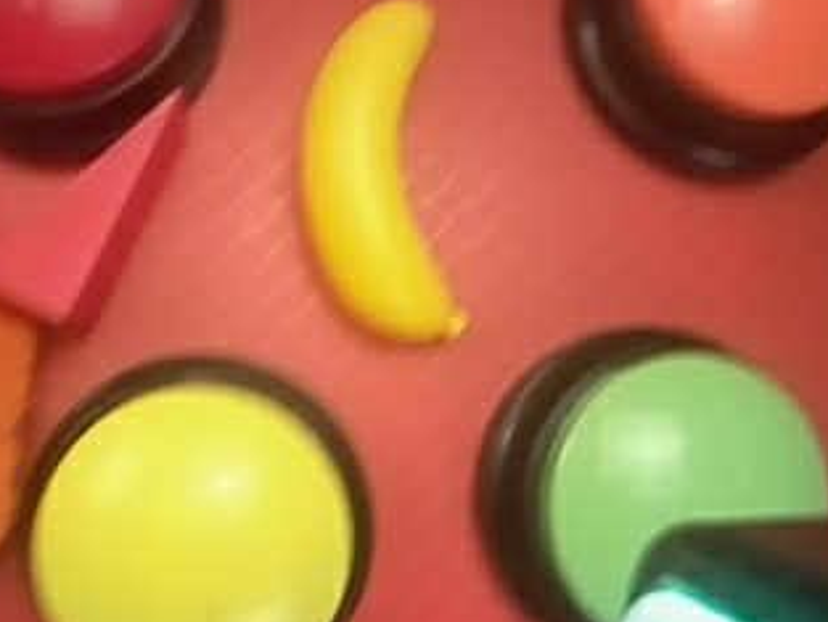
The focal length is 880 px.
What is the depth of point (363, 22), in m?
0.23
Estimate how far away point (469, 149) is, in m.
0.24
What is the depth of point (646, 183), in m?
0.24
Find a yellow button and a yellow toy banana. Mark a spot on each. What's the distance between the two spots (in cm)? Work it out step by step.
Yellow button: at (191, 522), depth ≈ 19.3 cm
Yellow toy banana: at (369, 244), depth ≈ 21.4 cm
Difference across the image ≈ 7.6 cm
Depth difference = 21.4 - 19.3 = 2.1 cm
Distance = √(difference across the image² + depth difference²) = √(7.6² + 2.1²) = 7.9 cm
